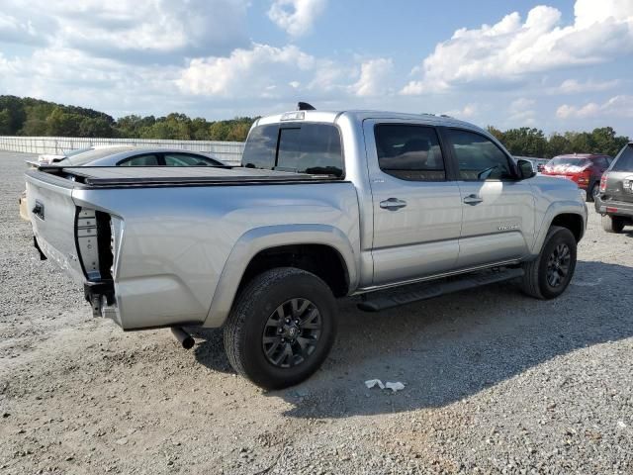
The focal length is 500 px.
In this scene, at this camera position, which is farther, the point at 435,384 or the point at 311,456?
the point at 435,384

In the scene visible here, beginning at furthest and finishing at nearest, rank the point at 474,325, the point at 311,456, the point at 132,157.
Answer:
the point at 132,157 > the point at 474,325 > the point at 311,456

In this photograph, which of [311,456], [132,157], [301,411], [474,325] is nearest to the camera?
[311,456]

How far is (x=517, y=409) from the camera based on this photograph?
10.9 ft

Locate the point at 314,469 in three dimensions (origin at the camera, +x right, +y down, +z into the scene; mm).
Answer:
(-13, 1255, 2707)

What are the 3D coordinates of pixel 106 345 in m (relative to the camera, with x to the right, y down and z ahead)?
(-1.76, 0.91, 4.19)

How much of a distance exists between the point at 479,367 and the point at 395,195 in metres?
1.52

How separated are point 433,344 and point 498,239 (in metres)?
1.35

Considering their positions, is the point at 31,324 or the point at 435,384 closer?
the point at 435,384

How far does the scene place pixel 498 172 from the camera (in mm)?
5070

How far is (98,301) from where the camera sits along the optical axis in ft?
10.0

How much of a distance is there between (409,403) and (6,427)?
2554mm

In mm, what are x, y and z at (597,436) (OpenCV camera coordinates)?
(1704, 1207, 3029)

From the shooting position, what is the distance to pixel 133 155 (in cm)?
793

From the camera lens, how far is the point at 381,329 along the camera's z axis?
477 cm

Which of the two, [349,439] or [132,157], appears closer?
[349,439]

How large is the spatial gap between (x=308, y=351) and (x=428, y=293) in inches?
53.9

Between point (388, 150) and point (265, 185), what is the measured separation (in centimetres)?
126

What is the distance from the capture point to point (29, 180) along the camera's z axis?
3977 mm

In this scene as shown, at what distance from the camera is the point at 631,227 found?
1145cm

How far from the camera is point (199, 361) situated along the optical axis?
13.2ft

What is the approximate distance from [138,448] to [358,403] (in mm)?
1413

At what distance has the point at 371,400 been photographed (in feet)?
11.3
